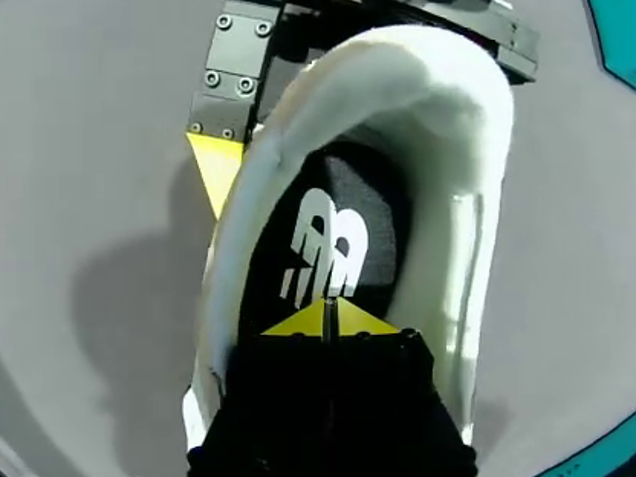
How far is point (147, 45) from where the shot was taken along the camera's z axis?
14.1cm

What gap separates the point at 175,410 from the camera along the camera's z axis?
0.167 metres

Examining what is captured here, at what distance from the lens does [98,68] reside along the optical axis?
0.139 m

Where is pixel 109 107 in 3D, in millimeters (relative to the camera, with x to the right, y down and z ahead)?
(-119, -67, 143)

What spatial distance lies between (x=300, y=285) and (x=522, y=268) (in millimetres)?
148

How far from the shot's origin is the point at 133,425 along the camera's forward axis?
0.166m

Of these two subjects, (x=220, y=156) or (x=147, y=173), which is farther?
(x=147, y=173)

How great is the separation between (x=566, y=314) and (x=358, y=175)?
0.205 meters

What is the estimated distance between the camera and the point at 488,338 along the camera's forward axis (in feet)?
0.592

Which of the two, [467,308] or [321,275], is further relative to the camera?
[321,275]

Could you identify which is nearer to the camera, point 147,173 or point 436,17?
point 436,17

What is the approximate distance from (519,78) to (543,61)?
12.2 cm

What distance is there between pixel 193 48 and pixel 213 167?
94mm

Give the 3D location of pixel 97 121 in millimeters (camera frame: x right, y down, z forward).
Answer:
(-126, -60, 144)

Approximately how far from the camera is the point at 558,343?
19.0 cm

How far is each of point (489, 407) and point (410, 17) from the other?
242 millimetres

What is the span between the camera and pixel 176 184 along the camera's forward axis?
0.153 m

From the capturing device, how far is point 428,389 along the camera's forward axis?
2.87 inches

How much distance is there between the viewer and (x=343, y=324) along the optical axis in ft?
0.326

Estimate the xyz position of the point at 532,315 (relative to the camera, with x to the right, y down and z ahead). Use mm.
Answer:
(144, 59, 183)

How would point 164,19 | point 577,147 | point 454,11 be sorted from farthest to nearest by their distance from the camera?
point 577,147, point 164,19, point 454,11

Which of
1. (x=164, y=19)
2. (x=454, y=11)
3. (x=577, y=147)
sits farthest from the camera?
(x=577, y=147)

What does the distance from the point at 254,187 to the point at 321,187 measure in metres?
0.046
